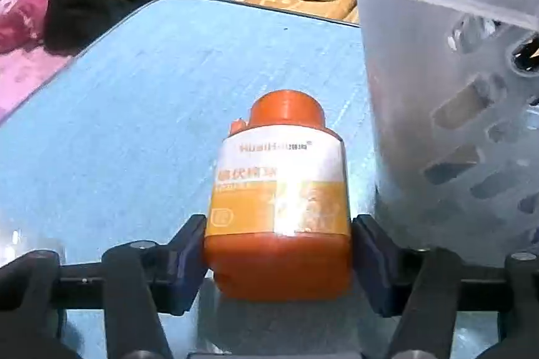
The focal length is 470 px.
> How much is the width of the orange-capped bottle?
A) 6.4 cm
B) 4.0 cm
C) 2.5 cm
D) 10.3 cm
B
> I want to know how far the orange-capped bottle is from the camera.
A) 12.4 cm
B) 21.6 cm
A
